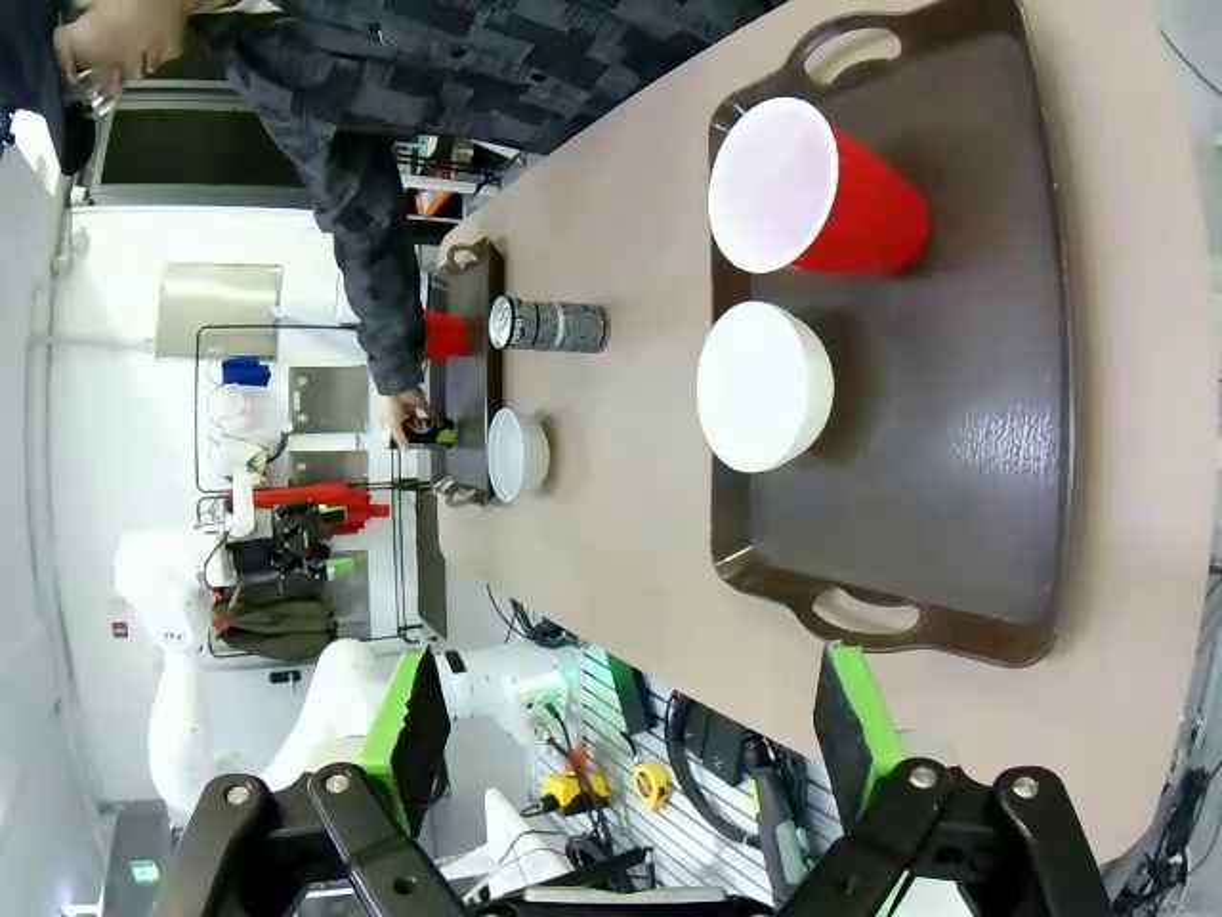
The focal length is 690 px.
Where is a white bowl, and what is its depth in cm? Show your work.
Position in the image: (766, 383)
Endpoints: (765, 302), (765, 470)
Size in the image = 470 - 302 = 168 px
Actual size ≈ 10.8 cm
Distance from the camera = focal length × actual size / size in the image = 690 × 10.8 / 168 = 44.4 cm
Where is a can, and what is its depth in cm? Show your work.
Position in the image: (520, 323)
Endpoints: (489, 322), (607, 328)
Size in the image = √((607 - 489)² + (328 - 322)²) = 118 px
Actual size ≈ 12.1 cm
Distance from the camera = focal length × actual size / size in the image = 690 × 12.1 / 118 = 70.8 cm
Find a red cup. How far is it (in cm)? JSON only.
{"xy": [808, 199], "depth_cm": 34.0}
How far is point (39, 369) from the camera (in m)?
3.105
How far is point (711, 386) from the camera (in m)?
0.480
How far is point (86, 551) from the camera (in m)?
3.471
